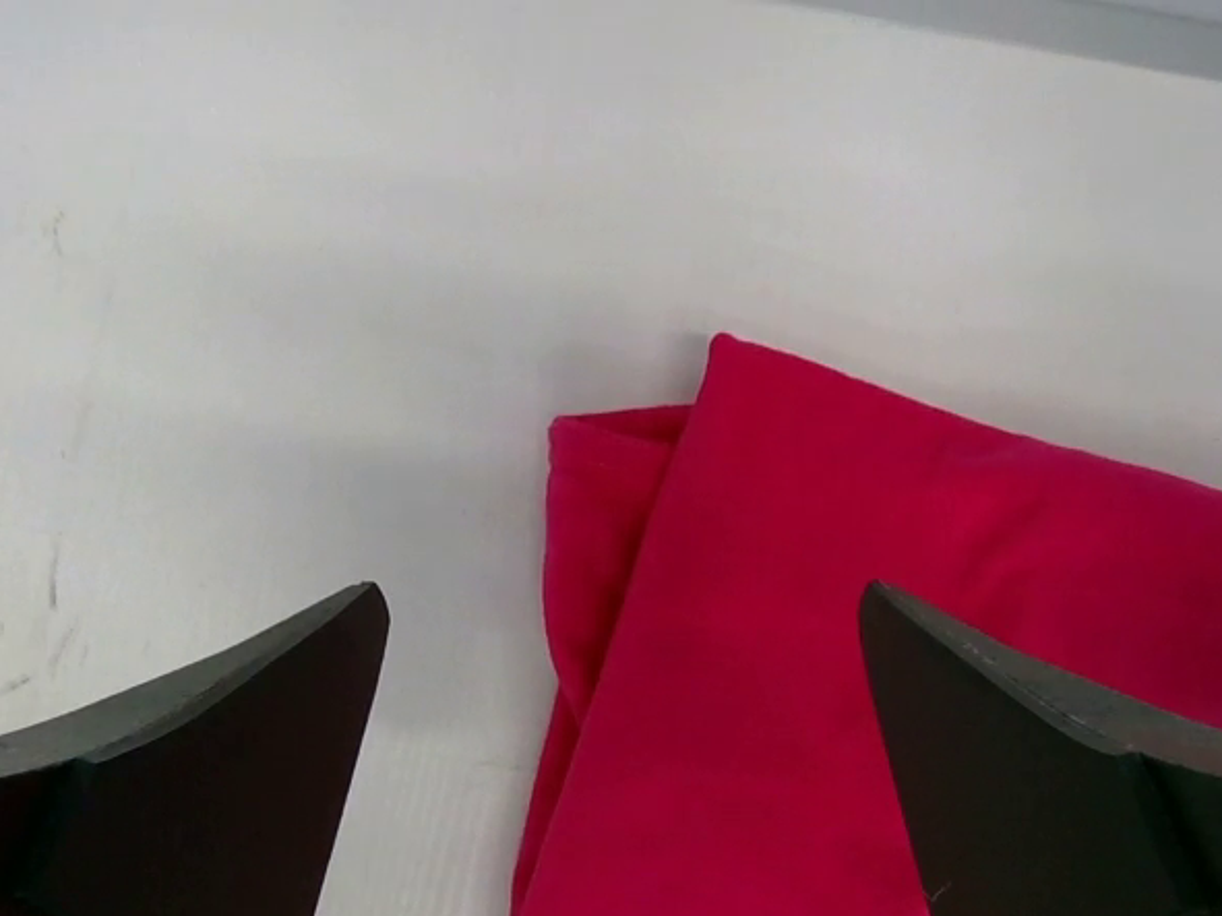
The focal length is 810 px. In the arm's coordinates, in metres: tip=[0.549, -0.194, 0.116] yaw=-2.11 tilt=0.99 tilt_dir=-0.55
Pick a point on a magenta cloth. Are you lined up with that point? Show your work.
Magenta cloth: pixel (718, 848)
Spot straight below the gripper: (621, 599)
Error right in the image ≈ 0.027 m
Error up in the image ≈ -0.068 m
Image right, in the arm's axes = (cos(yaw), sin(yaw)) = (cos(-2.11), sin(-2.11)) = (-0.513, -0.858)
Image up, in the arm's axes = (-sin(yaw), cos(yaw)) = (0.858, -0.513)
Move = error right × image right + error up × image up = 0.027 × (-0.513, -0.858) + (-0.068) × (0.858, -0.513) = (-0.072, 0.012) m
New position = tip + move = (0.549, -0.194) + (-0.072, 0.012) = (0.477, -0.182) m
Distance to move = √((-0.072)² + 0.012²) = 0.073 m
Lined up (within 0.02 m)? 0.073 ≥ 0.02, so no
